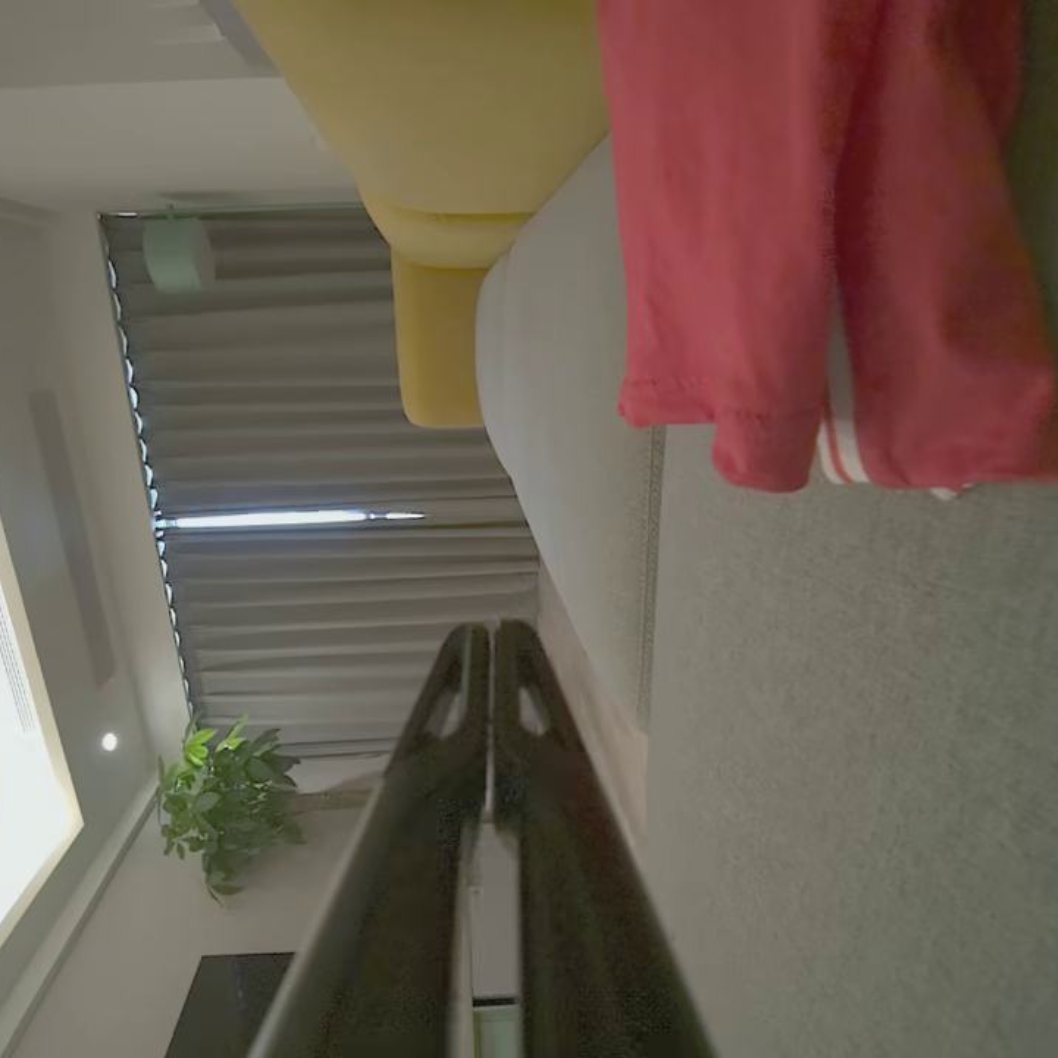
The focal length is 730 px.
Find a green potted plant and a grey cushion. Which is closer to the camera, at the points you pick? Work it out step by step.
Green potted plant: at (225, 788), depth ≈ 335.8 cm
Grey cushion: at (578, 457), depth ≈ 70.1 cm
Depths: 70.1 < 335.8
Closer to the camera: grey cushion
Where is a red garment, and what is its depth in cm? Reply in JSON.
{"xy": [807, 112], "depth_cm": 13.1}
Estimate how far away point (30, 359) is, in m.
3.136
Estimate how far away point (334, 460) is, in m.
3.664
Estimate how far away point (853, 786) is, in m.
0.200
